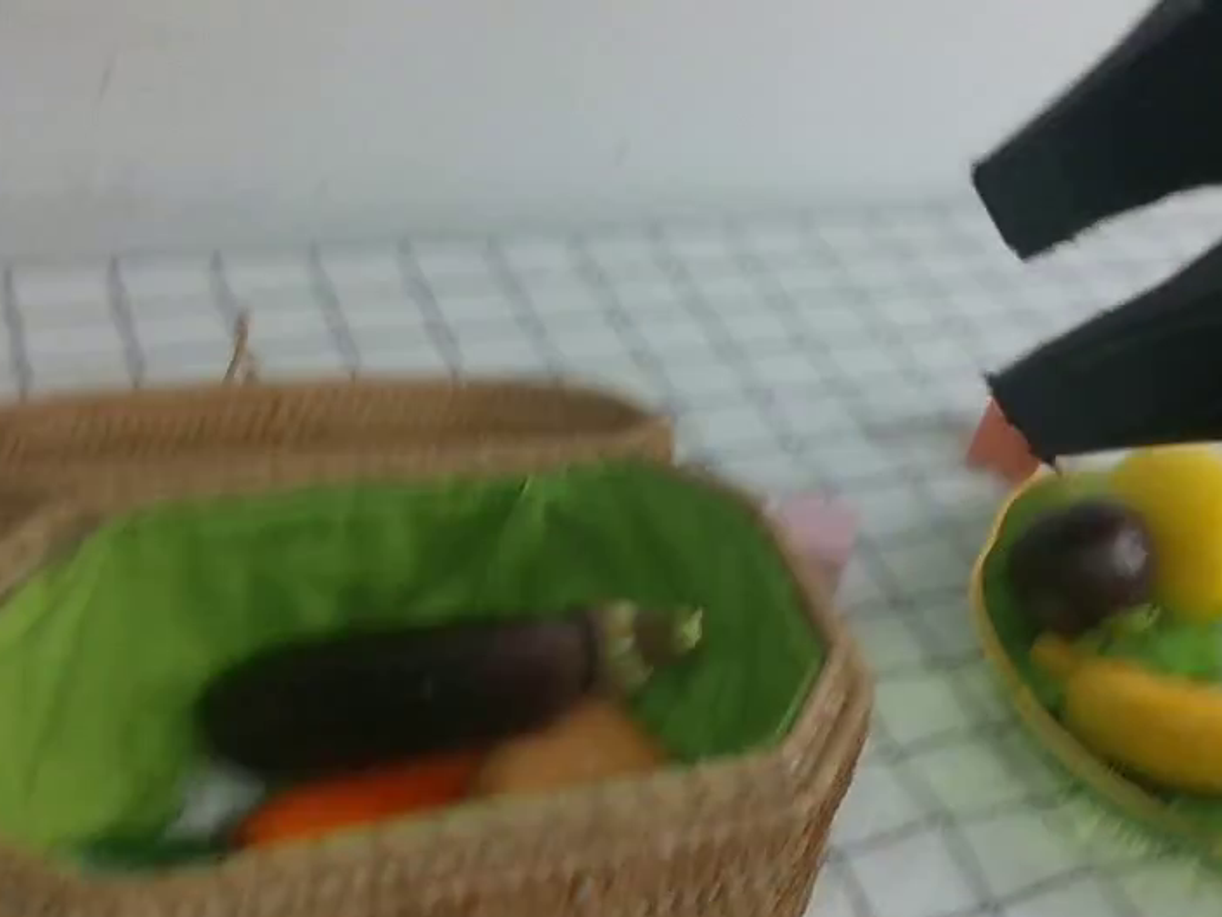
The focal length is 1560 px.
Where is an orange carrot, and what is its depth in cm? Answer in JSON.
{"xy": [342, 803], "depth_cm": 51.6}
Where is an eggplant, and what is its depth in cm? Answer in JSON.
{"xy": [357, 699], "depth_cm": 51.0}
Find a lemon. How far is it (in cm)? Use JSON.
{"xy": [1205, 505], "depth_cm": 68.8}
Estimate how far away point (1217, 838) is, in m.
0.633
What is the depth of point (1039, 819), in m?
0.641
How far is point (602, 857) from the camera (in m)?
0.423
